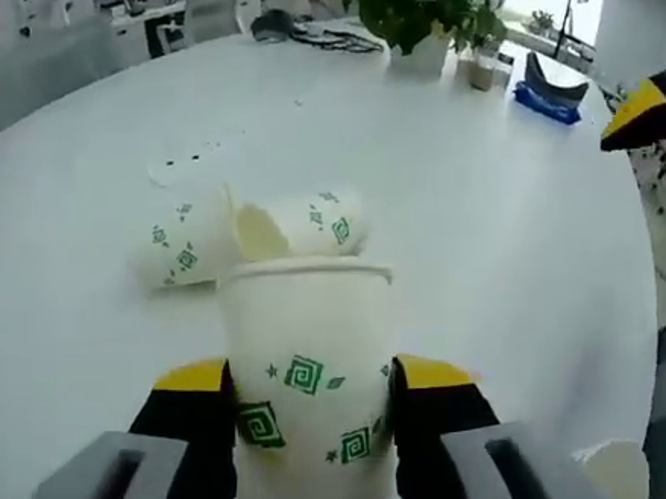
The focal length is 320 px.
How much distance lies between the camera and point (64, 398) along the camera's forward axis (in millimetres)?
161

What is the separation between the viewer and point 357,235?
0.245 metres

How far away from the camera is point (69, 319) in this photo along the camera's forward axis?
0.669 ft

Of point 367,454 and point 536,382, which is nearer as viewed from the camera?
point 367,454

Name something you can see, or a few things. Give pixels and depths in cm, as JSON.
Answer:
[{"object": "potted plant", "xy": [422, 0], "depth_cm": 45.1}, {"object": "upright paper cup", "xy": [307, 379], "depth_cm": 8.2}, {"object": "white tabletop", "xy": [43, 304], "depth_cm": 20.6}]

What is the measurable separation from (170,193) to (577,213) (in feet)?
1.696

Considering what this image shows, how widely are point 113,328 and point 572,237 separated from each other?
19.13 inches

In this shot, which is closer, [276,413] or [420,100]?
[276,413]

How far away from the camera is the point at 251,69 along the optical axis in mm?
600

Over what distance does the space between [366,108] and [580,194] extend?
14.68 inches

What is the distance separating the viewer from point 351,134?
16.59 inches

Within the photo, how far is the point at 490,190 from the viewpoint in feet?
1.185

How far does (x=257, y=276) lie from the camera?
0.295ft

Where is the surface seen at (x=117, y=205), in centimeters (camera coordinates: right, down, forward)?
(-23.9, -4.3, 29.8)

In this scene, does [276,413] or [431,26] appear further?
[431,26]

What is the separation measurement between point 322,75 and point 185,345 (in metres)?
0.569

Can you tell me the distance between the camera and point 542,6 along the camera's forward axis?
2.883m

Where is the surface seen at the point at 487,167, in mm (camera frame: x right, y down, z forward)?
(213, -106, 393)
